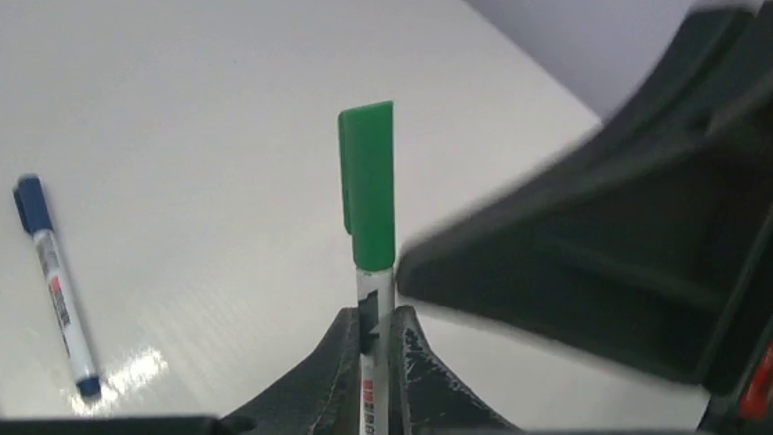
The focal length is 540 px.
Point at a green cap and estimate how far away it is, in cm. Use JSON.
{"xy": [363, 126], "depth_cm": 12.2}
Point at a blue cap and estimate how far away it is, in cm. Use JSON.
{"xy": [28, 191], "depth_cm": 30.8}
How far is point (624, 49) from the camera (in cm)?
61.1
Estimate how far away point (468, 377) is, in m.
0.348
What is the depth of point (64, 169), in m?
0.334
